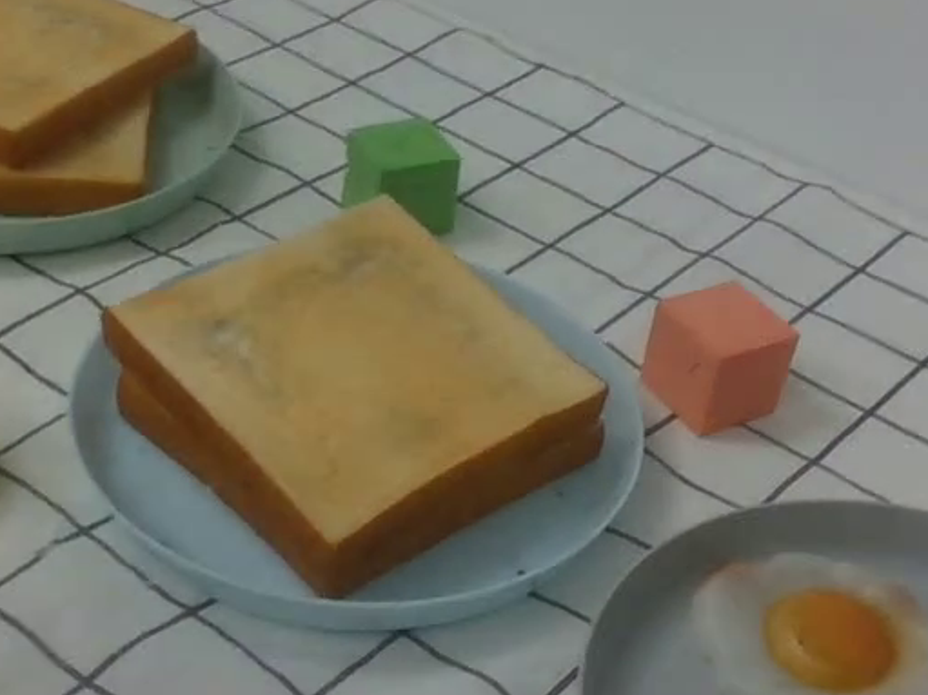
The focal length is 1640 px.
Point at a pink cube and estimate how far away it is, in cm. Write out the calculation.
Position in the image: (720, 349)
Opposite edges: (661, 302), (773, 408)
Size in the image = √((773 − 661)² + (408 − 302)²) = 154 px
Actual size ≈ 5.4 cm
Depth = focal length × actual size / size in the image = 1640 × 5.4 / 154 = 57.5 cm
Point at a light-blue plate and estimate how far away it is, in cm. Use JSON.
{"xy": [493, 561], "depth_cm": 50.8}
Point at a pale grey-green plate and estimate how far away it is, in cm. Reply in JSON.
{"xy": [195, 126], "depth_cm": 69.2}
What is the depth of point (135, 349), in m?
0.51
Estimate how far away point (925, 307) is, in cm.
63.7
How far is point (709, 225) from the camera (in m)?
0.67
